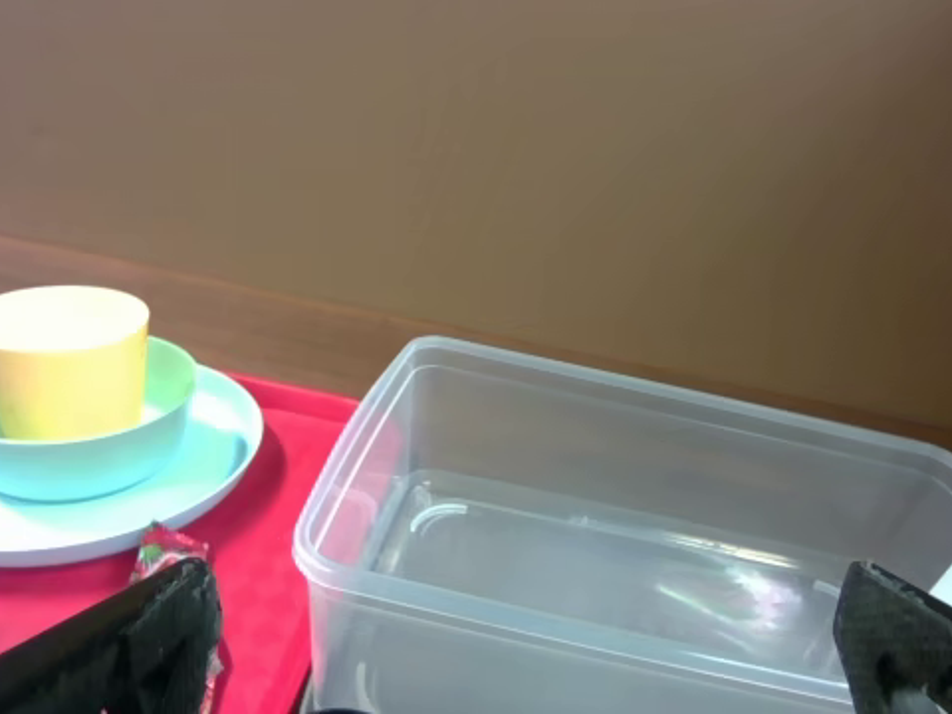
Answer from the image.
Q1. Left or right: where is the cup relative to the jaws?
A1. Left

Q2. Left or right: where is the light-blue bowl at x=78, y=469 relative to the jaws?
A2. Left

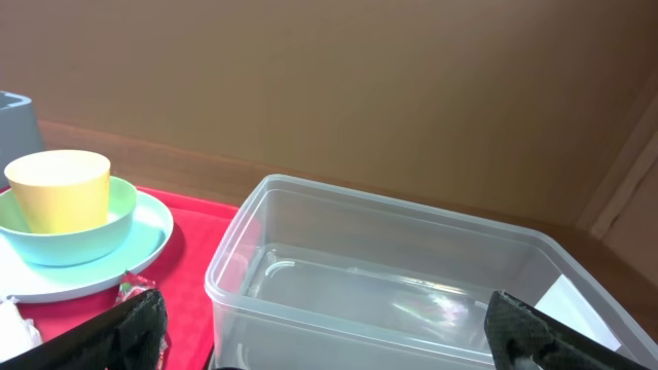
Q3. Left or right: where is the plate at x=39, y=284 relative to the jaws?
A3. Left

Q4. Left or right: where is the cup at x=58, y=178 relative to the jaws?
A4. Left

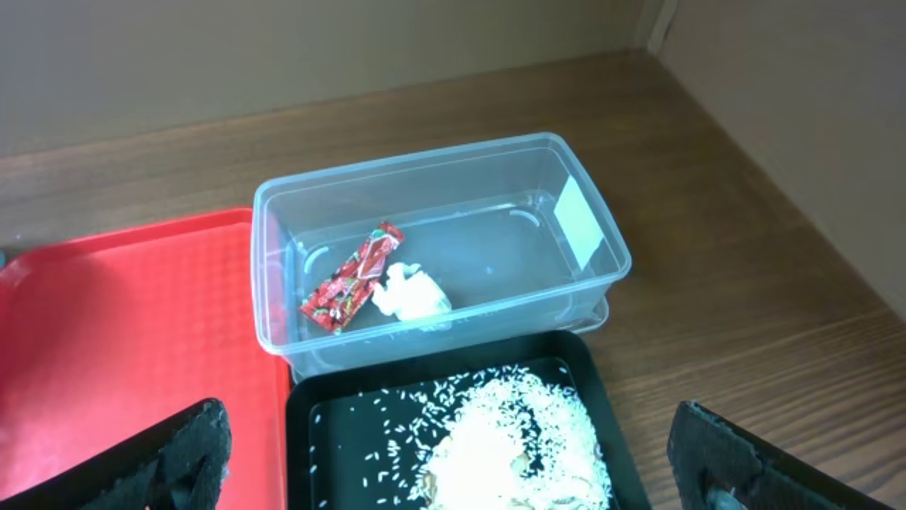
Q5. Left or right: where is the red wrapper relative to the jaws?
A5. Left

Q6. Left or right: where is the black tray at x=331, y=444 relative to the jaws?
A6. Left

